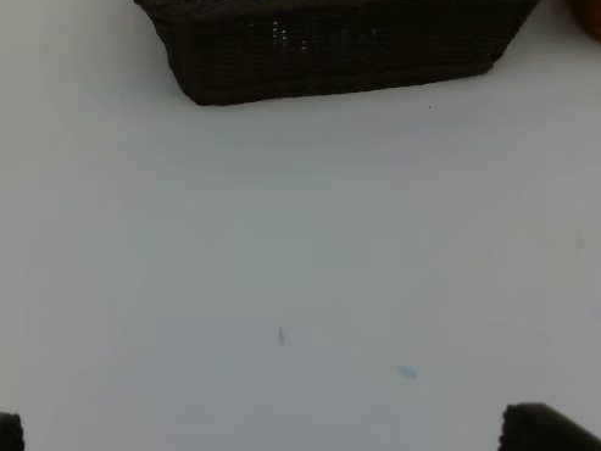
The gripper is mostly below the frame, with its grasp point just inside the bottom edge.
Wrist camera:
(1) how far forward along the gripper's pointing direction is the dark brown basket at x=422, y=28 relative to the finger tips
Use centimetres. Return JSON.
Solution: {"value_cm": 39.2}
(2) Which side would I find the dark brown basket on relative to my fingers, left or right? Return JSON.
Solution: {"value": "right"}
